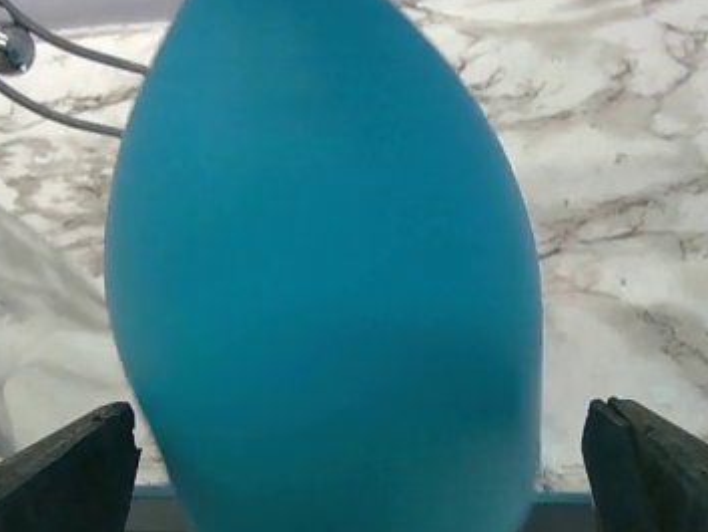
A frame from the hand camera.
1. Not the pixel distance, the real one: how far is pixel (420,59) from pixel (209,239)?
4.3 centimeters
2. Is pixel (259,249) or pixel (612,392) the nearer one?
Pixel (259,249)
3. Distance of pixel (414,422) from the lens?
12.8 centimeters
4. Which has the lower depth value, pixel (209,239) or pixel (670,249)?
Pixel (209,239)
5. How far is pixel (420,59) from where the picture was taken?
12.4 centimeters
